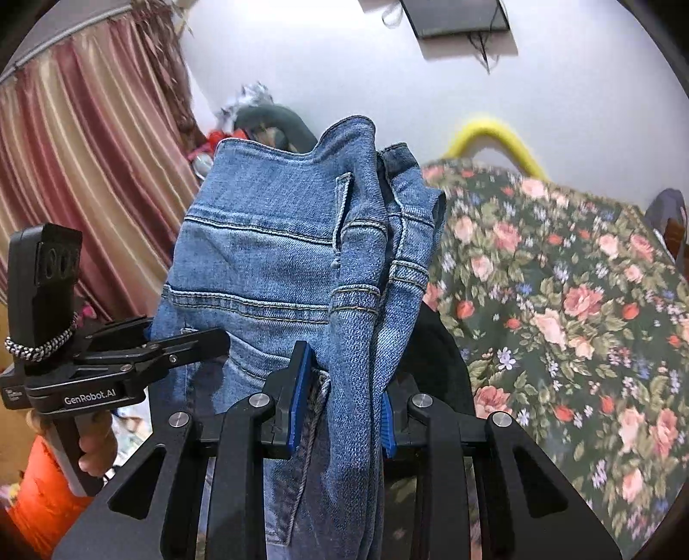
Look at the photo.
Compute the norm of the vector from the jeans near (x=275, y=258) to the spot at pixel (x=322, y=194). Measure in cm. Round it. (Use "null" if it's out of view.)
=> 4
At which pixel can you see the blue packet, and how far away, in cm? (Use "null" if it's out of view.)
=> null
Where in the image do you see the floral bedspread, and how far from the camera (in cm)? (Use "null" if it's out of view.)
=> (x=560, y=280), 27 cm
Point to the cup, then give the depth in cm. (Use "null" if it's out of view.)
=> null
Can you measure the spot at pixel (x=391, y=110) to the spot at pixel (x=487, y=161), in cm? Round it.
=> 51
From where this photo was taken, how far away is the spot at pixel (x=146, y=258), in cm? Round it.
=> 120
